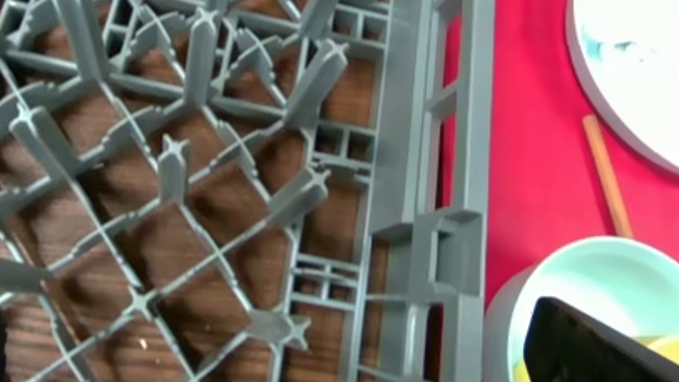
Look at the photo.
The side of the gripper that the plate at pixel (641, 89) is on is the right.
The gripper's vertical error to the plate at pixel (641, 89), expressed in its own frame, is 0.051m down.
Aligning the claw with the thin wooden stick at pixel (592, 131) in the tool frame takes 0.195m to the right and 0.068m down.
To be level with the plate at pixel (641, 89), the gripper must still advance 0.244m.
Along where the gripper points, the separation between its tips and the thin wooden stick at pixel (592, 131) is 0.219m.
